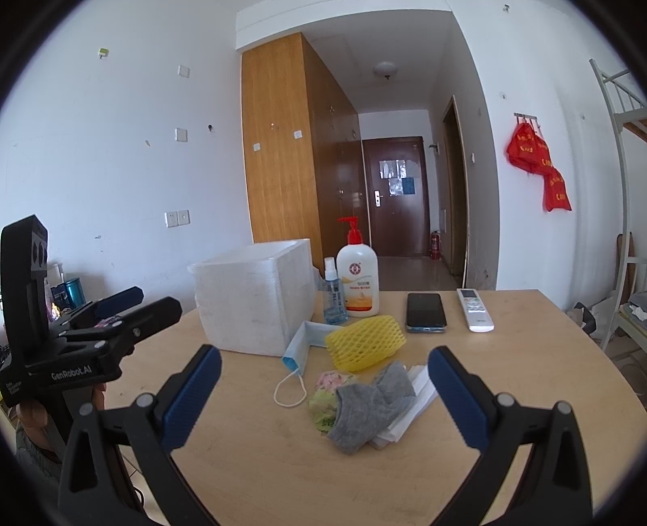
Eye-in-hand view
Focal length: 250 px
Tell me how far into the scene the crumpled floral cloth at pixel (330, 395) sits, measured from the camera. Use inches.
10.2 in
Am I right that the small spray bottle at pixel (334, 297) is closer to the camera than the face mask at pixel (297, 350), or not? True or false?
false
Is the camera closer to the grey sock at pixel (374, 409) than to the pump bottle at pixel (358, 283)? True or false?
true
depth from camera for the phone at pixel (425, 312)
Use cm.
45.3 cm
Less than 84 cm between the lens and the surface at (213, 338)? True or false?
true
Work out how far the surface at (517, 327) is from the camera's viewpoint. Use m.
0.350 m
